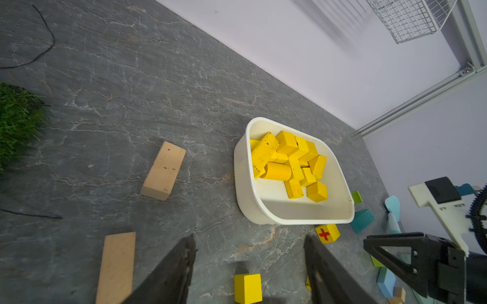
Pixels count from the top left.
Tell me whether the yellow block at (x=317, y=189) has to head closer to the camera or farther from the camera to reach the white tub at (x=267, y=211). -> Closer
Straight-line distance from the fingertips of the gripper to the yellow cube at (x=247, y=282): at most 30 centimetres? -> Yes
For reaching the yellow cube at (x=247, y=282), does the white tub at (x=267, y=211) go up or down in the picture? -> Down
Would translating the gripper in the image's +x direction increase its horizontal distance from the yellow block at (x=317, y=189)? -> No
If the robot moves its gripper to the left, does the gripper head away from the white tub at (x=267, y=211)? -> Yes
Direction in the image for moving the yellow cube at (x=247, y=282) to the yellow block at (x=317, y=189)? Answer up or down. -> Up
